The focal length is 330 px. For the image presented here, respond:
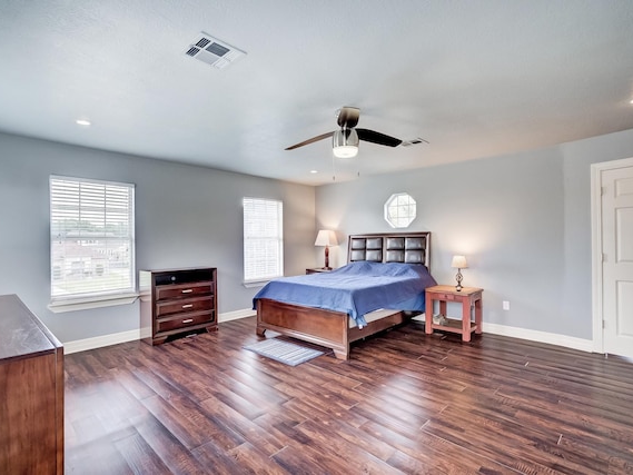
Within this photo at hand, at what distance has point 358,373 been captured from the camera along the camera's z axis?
3.32m

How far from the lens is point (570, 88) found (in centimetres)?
267

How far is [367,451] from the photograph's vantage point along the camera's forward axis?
6.86ft

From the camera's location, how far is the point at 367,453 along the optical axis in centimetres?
207

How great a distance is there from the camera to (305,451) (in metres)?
2.09

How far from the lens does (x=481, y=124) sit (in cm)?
344

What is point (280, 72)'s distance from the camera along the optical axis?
235cm

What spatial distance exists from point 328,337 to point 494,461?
208 cm

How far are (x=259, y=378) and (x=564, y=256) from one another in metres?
3.88

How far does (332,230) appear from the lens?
670 cm

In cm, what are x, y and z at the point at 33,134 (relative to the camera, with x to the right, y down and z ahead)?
(-307, -112, 352)

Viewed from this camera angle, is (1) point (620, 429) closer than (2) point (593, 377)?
Yes

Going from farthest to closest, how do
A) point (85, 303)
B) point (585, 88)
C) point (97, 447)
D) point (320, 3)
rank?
point (85, 303)
point (585, 88)
point (97, 447)
point (320, 3)

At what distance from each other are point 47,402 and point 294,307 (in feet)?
10.4

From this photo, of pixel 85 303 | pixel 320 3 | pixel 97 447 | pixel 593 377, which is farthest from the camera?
pixel 85 303

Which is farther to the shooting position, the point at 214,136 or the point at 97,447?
the point at 214,136

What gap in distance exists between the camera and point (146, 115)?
10.1 feet

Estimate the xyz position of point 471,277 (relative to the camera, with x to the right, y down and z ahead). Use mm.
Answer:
(2253, 585, 4948)

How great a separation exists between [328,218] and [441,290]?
290 cm

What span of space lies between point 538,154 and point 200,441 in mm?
4867

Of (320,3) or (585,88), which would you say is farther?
(585,88)

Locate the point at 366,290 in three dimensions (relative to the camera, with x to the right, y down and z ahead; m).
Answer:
(0.58, 0.63, 3.92)

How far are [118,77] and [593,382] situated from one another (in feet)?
15.5
